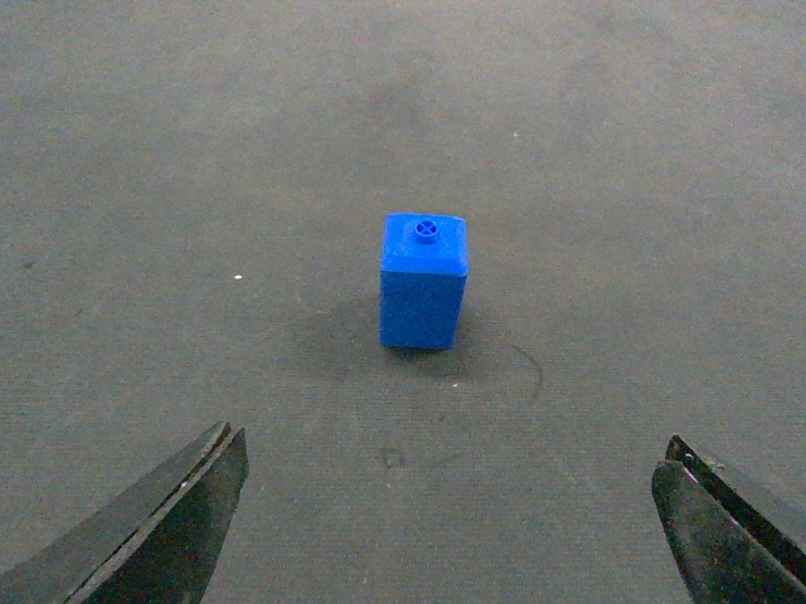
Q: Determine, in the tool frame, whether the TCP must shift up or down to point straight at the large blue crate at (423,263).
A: Down.
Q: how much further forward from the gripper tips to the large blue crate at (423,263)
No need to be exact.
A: 16 centimeters.
